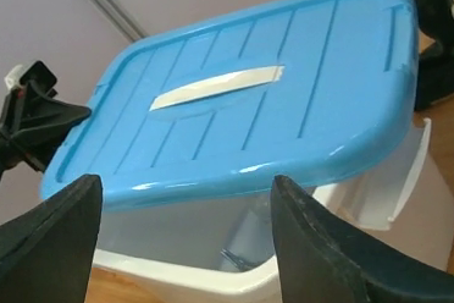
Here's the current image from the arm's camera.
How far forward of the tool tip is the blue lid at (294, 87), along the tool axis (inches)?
It's 6.3 inches.
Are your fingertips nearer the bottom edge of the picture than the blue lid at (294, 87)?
Yes.
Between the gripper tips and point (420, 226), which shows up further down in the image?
Point (420, 226) is further down in the image.
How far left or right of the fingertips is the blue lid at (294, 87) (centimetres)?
7.0 centimetres right.
